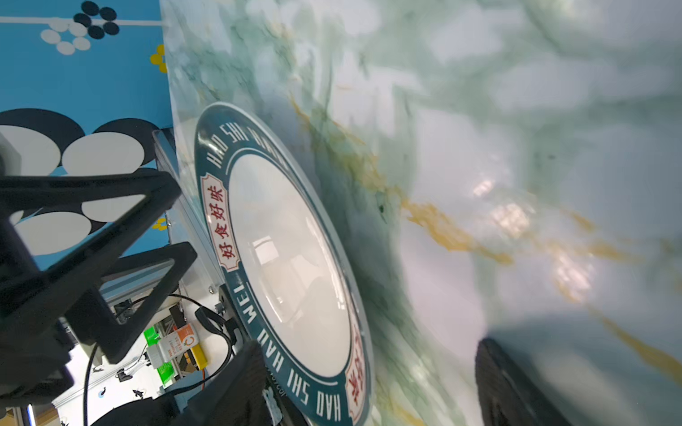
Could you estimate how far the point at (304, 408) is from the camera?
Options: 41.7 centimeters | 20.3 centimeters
20.3 centimeters
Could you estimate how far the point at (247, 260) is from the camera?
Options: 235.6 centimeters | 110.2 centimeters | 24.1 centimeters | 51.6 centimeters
24.1 centimeters
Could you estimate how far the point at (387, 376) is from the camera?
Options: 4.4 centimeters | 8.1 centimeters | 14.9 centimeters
14.9 centimeters
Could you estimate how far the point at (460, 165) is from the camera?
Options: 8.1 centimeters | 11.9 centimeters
8.1 centimeters
